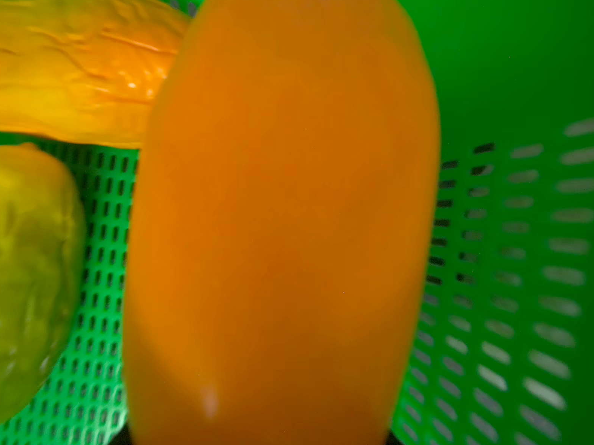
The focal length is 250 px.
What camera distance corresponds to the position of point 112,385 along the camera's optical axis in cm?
12.5

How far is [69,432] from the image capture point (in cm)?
12.2

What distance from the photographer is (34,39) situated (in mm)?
67

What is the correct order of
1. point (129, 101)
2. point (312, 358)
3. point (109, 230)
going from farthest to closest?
1. point (109, 230)
2. point (129, 101)
3. point (312, 358)

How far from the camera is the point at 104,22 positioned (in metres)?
0.070

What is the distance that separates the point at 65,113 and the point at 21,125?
22 mm

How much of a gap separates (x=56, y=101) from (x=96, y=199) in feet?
0.193

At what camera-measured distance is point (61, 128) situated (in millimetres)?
79

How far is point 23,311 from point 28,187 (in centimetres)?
4.5

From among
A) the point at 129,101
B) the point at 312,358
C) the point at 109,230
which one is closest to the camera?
the point at 312,358

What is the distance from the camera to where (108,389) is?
12.5 centimetres

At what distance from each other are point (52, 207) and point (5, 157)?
0.023m

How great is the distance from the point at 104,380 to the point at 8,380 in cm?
4.7

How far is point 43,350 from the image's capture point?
9.5cm

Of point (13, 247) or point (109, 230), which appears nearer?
point (13, 247)

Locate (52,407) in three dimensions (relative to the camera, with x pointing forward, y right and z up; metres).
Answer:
(0.121, -0.134, -0.095)

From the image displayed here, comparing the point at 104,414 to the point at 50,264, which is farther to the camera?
the point at 104,414

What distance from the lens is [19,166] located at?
0.083 m

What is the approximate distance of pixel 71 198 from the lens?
10.0cm

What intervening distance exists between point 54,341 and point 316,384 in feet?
0.403

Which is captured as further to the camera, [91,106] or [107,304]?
[107,304]

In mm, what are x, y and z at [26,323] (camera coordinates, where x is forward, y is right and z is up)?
(85, -107, -37)

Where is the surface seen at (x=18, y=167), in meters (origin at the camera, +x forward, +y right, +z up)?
(0.083, -0.108, 0.020)
